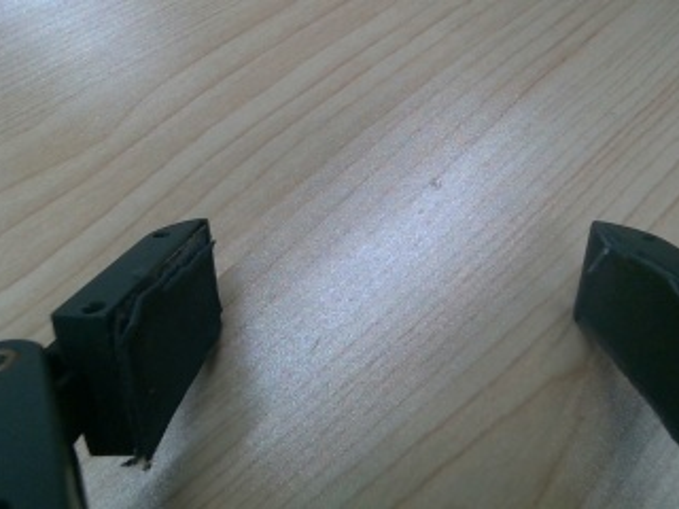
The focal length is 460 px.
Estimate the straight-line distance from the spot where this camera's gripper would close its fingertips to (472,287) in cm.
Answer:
1.6

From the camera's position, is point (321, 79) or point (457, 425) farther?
point (321, 79)

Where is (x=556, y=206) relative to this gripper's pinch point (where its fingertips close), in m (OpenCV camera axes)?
(0.038, -0.014, 0.003)

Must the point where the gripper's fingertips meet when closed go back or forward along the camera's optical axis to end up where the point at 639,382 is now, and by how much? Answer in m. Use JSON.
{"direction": "back", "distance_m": 0.036}

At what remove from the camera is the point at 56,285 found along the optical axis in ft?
0.360

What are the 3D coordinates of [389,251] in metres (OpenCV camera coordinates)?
(0.012, -0.001, 0.110)

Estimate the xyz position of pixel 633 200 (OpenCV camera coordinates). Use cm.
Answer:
(7.6, -1.4, 11.3)

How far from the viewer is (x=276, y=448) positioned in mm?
93

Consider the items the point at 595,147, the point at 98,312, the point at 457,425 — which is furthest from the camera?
the point at 595,147

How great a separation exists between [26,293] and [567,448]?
12.3 centimetres

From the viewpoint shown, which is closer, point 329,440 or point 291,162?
point 329,440

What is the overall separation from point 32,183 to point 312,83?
3.06 inches

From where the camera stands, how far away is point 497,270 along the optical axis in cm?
10.7

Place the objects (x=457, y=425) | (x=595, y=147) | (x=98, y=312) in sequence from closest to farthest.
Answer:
(x=98, y=312), (x=457, y=425), (x=595, y=147)

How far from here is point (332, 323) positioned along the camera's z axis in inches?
4.07

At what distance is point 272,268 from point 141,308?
0.044 meters

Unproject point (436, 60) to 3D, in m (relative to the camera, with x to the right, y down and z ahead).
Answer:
(0.029, -0.058, 0.135)

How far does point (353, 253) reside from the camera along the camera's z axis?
0.361 feet

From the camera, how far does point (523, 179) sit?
0.384 ft

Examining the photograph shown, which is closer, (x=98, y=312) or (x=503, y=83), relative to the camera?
(x=98, y=312)

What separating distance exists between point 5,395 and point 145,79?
0.341ft

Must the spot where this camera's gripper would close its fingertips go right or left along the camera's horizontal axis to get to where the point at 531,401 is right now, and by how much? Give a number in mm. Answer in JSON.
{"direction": "right", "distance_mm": 23}

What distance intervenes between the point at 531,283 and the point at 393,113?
0.194 ft

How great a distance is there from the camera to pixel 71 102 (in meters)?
0.133

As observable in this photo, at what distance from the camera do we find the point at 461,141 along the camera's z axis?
0.402ft

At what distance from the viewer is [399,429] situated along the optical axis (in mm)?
93

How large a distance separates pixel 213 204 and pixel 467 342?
0.229 ft
